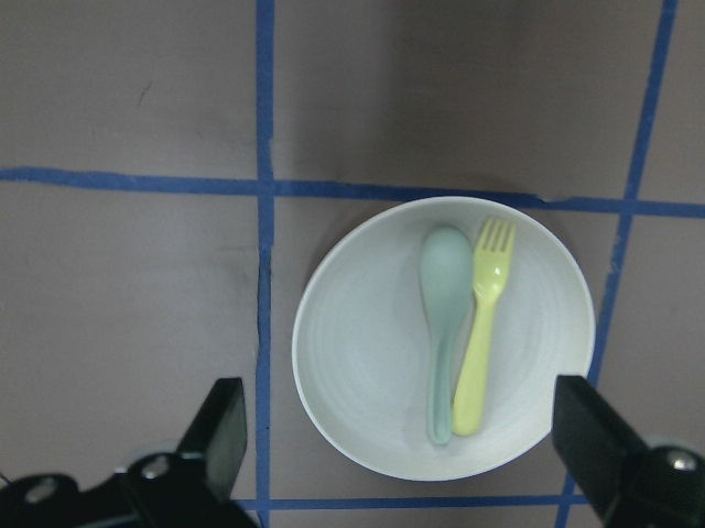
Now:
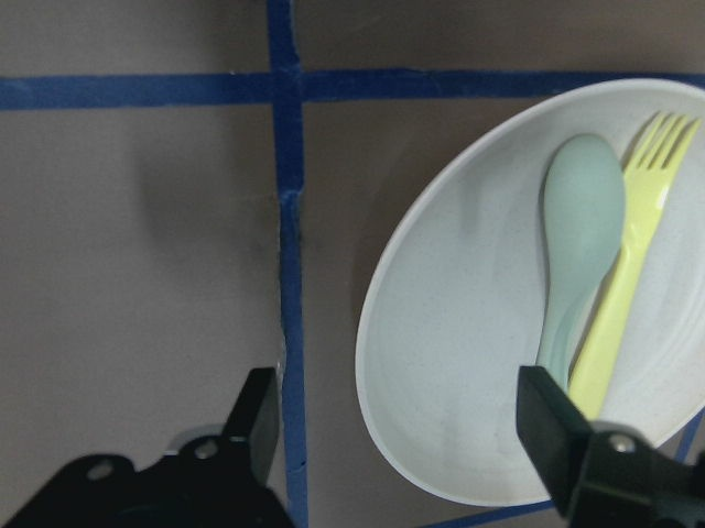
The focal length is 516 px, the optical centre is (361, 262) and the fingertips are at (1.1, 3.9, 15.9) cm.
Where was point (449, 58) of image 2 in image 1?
[360, 177]
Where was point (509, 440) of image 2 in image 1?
[412, 434]
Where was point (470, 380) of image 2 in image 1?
[382, 383]
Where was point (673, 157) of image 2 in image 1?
[507, 245]
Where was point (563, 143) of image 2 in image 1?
[434, 230]
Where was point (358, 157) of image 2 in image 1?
[305, 228]
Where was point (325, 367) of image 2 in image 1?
[283, 361]
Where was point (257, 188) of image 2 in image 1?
[246, 242]
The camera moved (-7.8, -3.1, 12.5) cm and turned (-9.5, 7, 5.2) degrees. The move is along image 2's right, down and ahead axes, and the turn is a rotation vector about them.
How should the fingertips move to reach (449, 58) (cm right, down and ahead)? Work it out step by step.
Match in image 1: (360, 177)
Lens distortion: small
Without the rotation = (360, 177) rotated by (9.5, -7, -5.2) degrees = (283, 88)
Parallax in x = 283 - 449 = -166 px
Pixels from centre = 283 - 361 = -78 px
Depth = (focal length × move right - pixels from centre × move ahead) / parallax = (516 × (-7.8) - (-78) × 12.5) / (-166) = (-4024.8 - (-975)) / (-166) = -3049.8 / (-166) = 18.4 cm
Right of the camera = (x - centre x) × depth / focal length = (449 - 361) × 18.4 / 516 = 3.1 cm
Down from the camera = (y - centre y) × depth / focal length = (58 - 262) × 18.4 / 516 = -7.3 cm
From the fingertips = (right, down, depth) - fingertips = (3.1, -7.3, 18.4) - (1.1, 3.9, 15.9) = (2.0, -11.2, 2.5) cm
Between the fingers? no
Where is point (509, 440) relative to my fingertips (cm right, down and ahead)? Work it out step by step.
Match in image 1: (412, 434)
Lens distortion: small
Without the rotation = (412, 434) rotated by (9.5, -7, -5.2) degrees = (359, 340)
Parallax in x = 359 - 509 = -150 px
Pixels from centre = 359 - 361 = -2 px
Depth = (focal length × move right - pixels from centre × move ahead) / parallax = (516 × (-7.8) - (-2) × 12.5) / (-150) = (-4024.8 - (-25)) / (-150) = -3999.8 / (-150) = 26.7 cm
Right of the camera = (x - centre x) × depth / focal length = (509 - 361) × 26.7 / 516 = 7.7 cm
Down from the camera = (y - centre y) × depth / focal length = (440 - 262) × 26.7 / 516 = 9.2 cm
From the fingertips = (right, down, depth) - fingertips = (7.7, 9.2, 26.7) - (1.1, 3.9, 15.9) = (6.6, 5.3, 10.8) cm
Between the fingers? no
